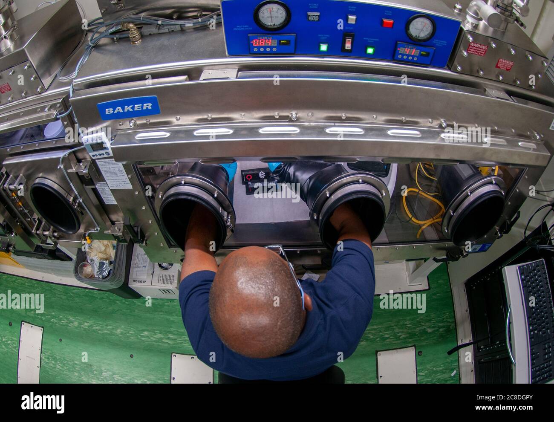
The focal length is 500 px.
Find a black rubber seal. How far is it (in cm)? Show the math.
Pixel: (182, 217)
Edges: (160, 211), (226, 226)
Size in the image = sqrt((226 - 160)^2 + (226 - 211)^2) = 68 px
Physical size: about 22.0 cm
Distance = focal length * physical size / size in the image = 500 * 22.0 / 68 = 161.8 cm
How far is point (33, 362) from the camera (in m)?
2.18
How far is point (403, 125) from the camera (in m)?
1.39
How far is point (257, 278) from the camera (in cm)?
121.4
